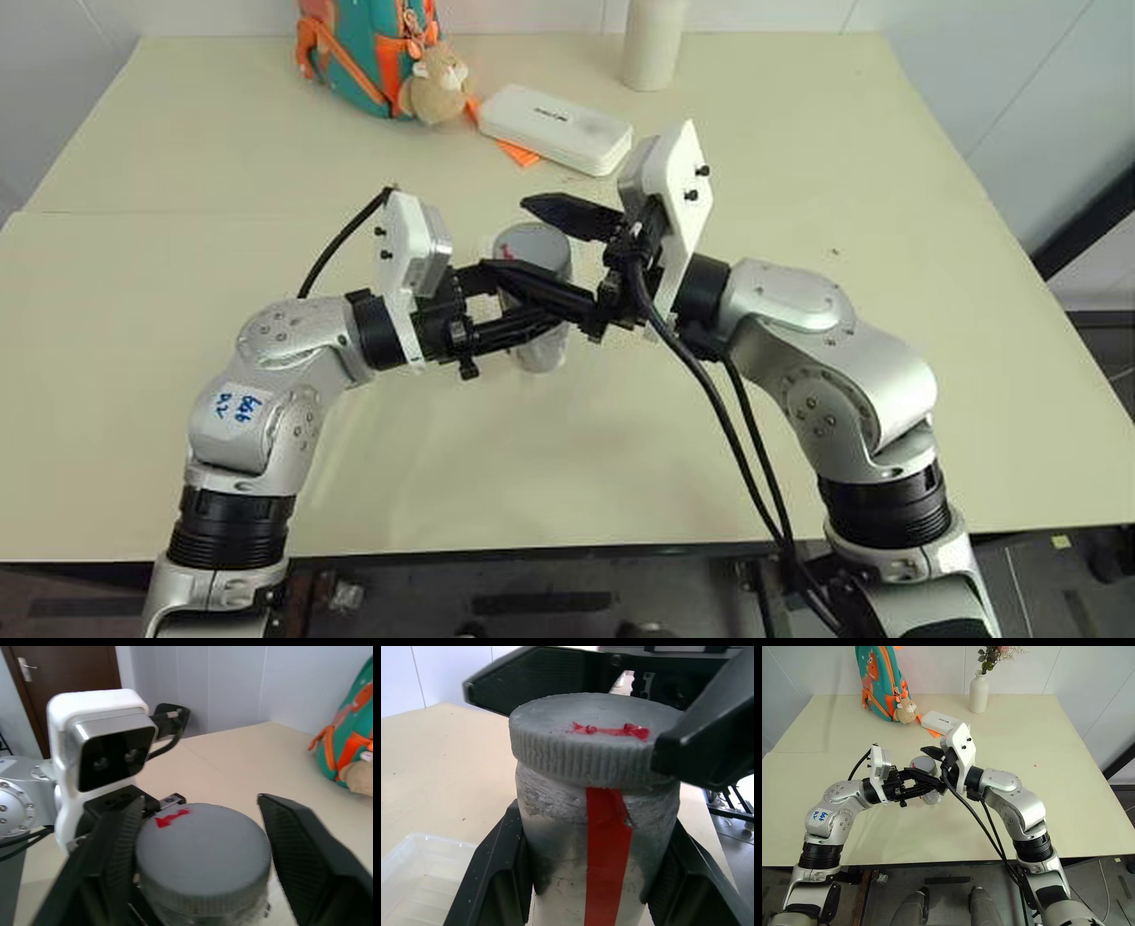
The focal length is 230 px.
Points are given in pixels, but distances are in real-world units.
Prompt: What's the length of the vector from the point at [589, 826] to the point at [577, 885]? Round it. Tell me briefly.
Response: About 2 cm apart.

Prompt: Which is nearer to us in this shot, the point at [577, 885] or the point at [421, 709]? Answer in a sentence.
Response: The point at [577, 885] sits closer.

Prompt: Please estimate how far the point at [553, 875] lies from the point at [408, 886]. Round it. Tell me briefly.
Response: ~21 cm

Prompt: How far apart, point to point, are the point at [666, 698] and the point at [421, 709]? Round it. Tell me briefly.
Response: Close to 79 cm.

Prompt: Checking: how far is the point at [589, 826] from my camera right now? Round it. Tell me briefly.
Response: Somewhere near 5 cm.

